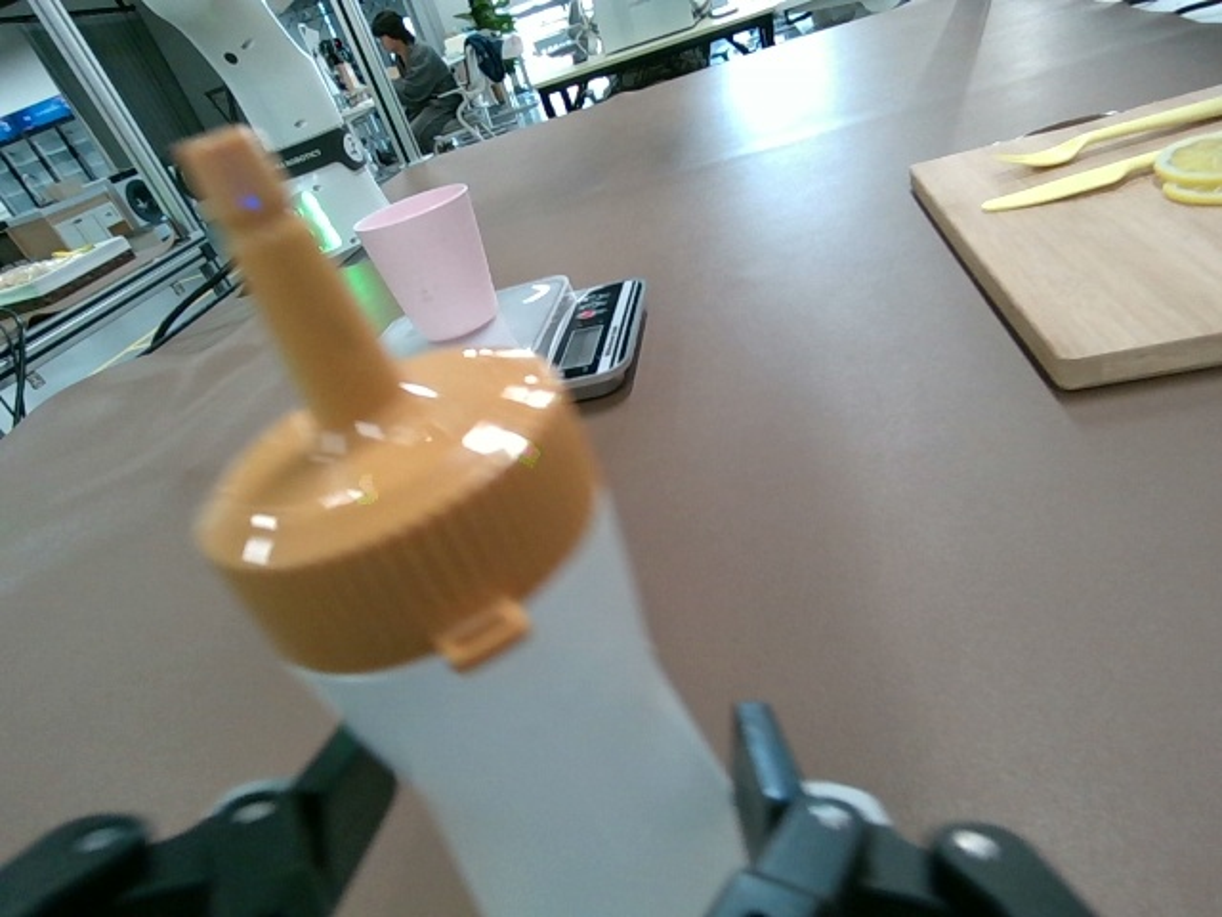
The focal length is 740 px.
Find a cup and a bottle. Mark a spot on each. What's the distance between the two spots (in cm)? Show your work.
Cup: pixel (430, 258), depth: about 44.9 cm
Bottle: pixel (497, 652), depth: about 11.6 cm
Difference in the image plane: about 18.0 cm
Depth difference = 44.9 - 11.6 = 33.3 cm
Straight-line distance = sqrt(difference in the image plane^2 + depth difference^2) = sqrt(18.0^2 + 33.3^2) = 37.9 cm
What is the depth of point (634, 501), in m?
0.35
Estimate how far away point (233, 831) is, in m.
0.11
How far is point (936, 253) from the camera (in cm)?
47.3
